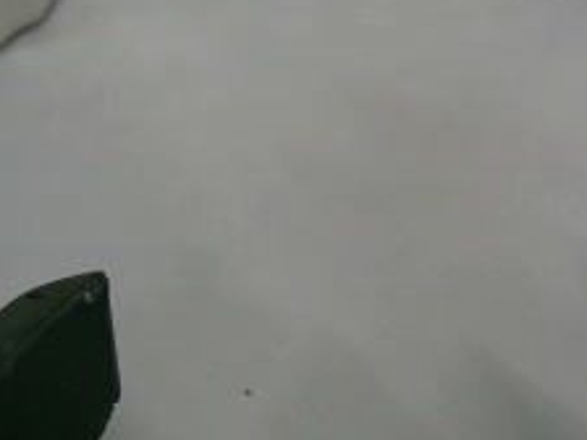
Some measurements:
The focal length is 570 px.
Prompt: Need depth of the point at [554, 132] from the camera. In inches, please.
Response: 6.2 inches

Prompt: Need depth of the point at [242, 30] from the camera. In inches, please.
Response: 7.5 inches

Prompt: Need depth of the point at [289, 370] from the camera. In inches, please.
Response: 5.1 inches

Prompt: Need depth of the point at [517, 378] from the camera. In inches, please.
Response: 4.8 inches

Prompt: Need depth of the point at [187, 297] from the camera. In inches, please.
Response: 5.6 inches

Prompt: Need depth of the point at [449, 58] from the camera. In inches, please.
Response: 6.9 inches

